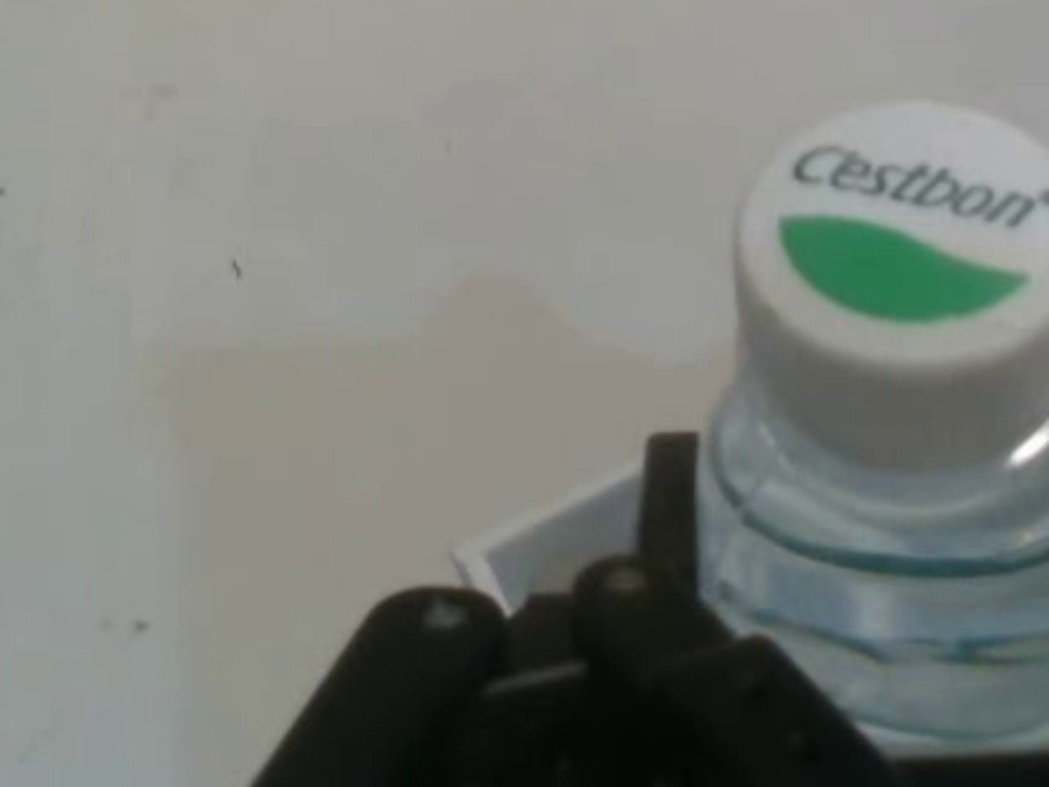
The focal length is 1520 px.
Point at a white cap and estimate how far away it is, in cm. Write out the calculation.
Position in the image: (906, 275)
Opposite edges: (913, 104), (913, 466)
Size in the image = 466 − 104 = 362 px
Real size ≈ 3.6 cm
Depth = focal length × real size / size in the image = 1520 × 3.6 / 362 = 15.1 cm
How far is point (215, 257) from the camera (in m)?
0.397
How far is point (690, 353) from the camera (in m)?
0.359
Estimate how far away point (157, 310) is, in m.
0.387
